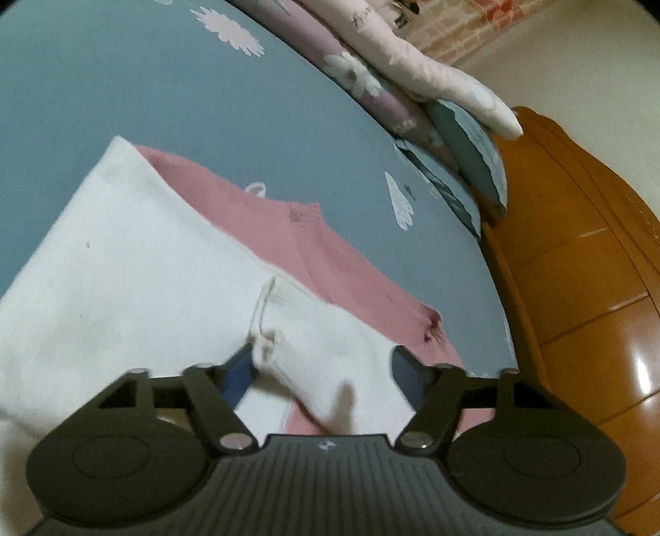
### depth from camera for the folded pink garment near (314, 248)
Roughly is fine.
From the viewpoint of this photo, the folded pink garment near (314, 248) is 0.24 meters away.

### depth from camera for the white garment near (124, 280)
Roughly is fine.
From the viewpoint of this photo, the white garment near (124, 280) is 0.12 meters away.

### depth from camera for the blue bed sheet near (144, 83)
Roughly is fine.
From the viewpoint of this photo, the blue bed sheet near (144, 83) is 0.18 meters away.

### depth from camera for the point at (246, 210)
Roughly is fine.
From the viewpoint of this photo, the point at (246, 210) is 0.20 meters away.

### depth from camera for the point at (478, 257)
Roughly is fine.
From the viewpoint of this photo, the point at (478, 257) is 0.81 meters away.

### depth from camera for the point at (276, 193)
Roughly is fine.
From the viewpoint of this photo, the point at (276, 193) is 0.25 meters away.

